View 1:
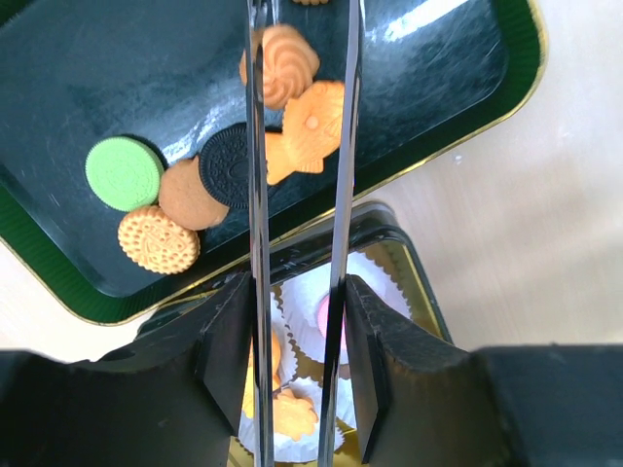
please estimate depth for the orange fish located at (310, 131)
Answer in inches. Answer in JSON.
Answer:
{"value_in": 7.8}
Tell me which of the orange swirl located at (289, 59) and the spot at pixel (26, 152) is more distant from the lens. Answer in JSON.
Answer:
{"value": "spot at pixel (26, 152)"}
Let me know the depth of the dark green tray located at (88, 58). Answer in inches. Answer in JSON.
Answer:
{"value_in": 8.1}
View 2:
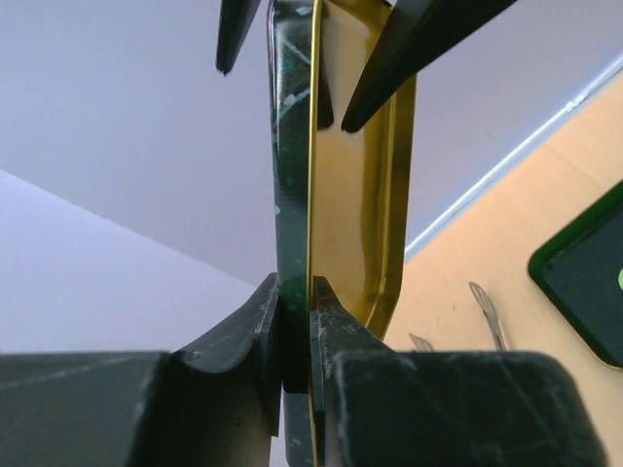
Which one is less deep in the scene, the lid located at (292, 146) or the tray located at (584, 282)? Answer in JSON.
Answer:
{"value": "lid"}
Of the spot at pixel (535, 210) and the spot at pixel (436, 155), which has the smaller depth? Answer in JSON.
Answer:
{"value": "spot at pixel (535, 210)"}
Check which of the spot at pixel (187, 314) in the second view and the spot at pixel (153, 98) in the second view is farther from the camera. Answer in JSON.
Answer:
{"value": "spot at pixel (187, 314) in the second view"}
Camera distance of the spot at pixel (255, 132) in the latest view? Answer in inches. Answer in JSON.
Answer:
{"value_in": 23.5}
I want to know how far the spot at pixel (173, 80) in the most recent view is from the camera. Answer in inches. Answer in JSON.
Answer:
{"value_in": 21.3}
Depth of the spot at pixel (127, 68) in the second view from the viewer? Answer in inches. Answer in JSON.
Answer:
{"value_in": 20.9}
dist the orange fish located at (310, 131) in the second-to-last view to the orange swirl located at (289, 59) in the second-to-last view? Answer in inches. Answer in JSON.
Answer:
{"value_in": 1.4}
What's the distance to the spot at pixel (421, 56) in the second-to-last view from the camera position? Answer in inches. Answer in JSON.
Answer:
{"value_in": 8.0}
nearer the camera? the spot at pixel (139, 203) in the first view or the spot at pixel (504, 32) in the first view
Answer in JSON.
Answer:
{"value": "spot at pixel (504, 32) in the first view"}
